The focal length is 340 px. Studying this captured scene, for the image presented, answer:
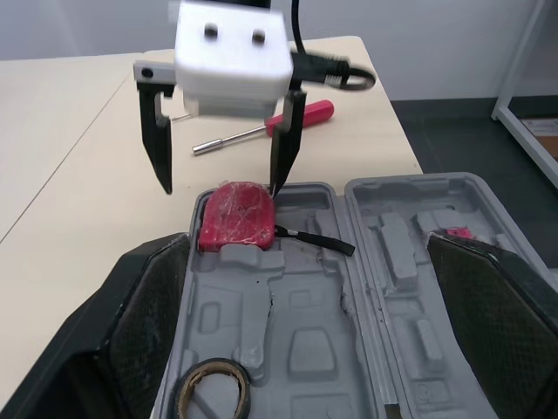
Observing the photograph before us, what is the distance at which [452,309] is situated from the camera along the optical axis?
0.09 meters

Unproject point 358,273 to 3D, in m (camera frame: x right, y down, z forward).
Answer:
(0.053, 0.042, 0.232)

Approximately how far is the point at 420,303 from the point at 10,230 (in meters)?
0.36

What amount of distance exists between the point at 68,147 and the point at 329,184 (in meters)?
0.32

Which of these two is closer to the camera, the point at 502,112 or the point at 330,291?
the point at 330,291

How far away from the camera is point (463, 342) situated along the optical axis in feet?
0.27

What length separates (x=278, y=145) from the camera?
22.5cm

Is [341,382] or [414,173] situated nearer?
[341,382]

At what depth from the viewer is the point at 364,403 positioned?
18.3 centimetres

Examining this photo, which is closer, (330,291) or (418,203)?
(330,291)

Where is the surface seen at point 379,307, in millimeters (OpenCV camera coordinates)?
(62, 60, 213)

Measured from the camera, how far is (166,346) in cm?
7.7

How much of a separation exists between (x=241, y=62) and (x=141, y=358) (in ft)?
0.35

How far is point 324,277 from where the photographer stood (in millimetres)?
243

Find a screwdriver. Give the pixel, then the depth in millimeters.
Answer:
(320,112), 392 millimeters

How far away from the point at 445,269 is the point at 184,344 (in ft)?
0.56

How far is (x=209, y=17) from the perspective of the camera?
13.6 cm

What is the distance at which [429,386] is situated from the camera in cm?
18.8
